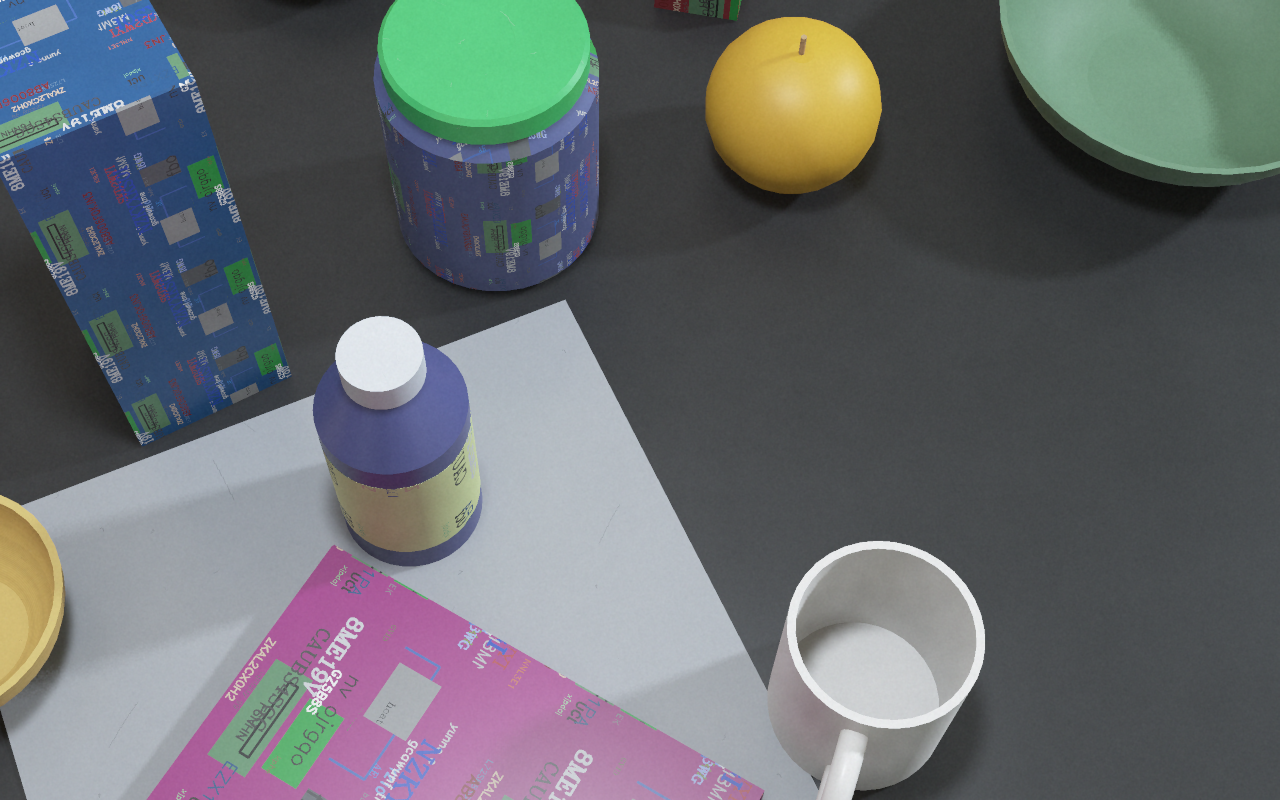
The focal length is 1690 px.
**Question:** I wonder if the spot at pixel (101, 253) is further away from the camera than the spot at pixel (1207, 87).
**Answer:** No.

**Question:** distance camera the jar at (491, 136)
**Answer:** ~64 cm.

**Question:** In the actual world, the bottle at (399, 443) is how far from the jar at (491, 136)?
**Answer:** ~13 cm.

